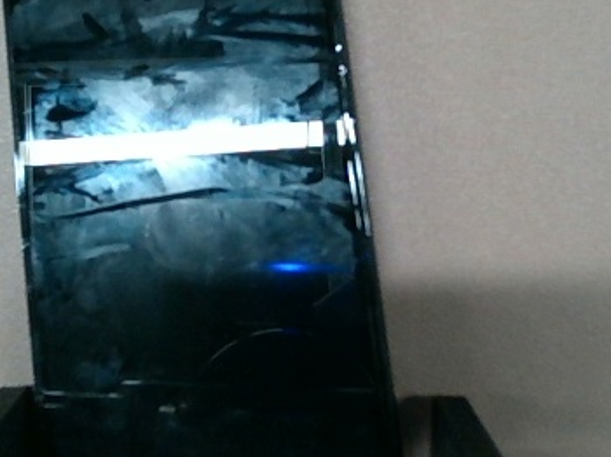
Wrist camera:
The long slim black slab phone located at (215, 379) lies roughly 34 mm from the fingertips.
